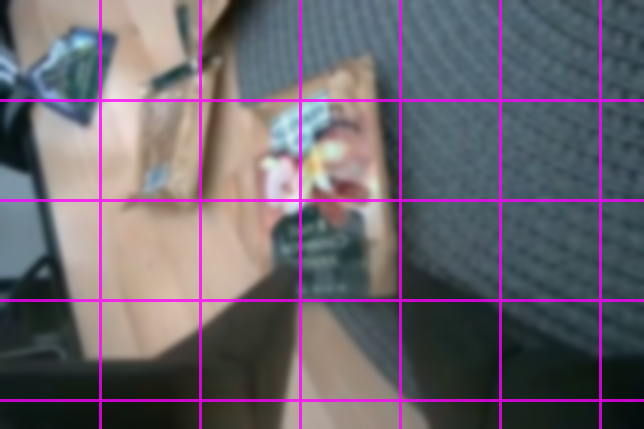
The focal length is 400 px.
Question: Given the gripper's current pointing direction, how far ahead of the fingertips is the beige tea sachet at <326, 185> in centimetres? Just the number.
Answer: 1.4

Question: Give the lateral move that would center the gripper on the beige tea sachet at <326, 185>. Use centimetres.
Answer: left 0.7

